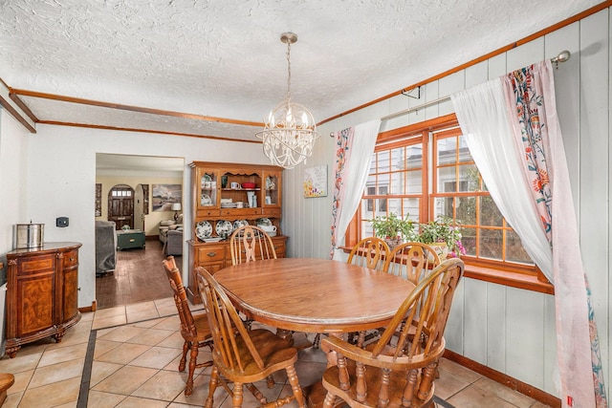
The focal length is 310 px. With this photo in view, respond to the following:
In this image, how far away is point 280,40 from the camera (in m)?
2.24

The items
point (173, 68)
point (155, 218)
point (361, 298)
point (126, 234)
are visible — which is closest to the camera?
point (361, 298)

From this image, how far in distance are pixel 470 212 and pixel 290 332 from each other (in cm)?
176

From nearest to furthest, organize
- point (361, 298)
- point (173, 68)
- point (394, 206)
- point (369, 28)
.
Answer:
point (361, 298)
point (369, 28)
point (173, 68)
point (394, 206)

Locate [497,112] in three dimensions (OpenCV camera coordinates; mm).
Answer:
(1338, -641, 2152)

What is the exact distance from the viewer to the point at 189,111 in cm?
362

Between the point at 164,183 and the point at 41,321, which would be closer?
the point at 41,321

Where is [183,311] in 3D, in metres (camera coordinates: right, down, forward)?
(-0.81, 0.71, 2.04)

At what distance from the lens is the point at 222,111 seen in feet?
12.4

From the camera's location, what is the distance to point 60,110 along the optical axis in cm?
327

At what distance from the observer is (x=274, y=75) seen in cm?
287

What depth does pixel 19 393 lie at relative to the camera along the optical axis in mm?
2158

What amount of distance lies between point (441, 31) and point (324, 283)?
6.27 ft

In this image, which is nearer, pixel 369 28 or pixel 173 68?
pixel 369 28

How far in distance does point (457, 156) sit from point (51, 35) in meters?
3.22

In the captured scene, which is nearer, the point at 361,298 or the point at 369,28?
the point at 361,298

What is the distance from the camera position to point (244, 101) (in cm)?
357

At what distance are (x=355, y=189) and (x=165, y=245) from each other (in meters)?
5.94

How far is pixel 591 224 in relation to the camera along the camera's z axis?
1.80 meters

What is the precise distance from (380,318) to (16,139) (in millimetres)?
3794

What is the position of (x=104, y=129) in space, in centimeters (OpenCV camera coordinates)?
(-256, -95, 392)

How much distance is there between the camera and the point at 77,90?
3021 mm

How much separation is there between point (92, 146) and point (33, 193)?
814 millimetres
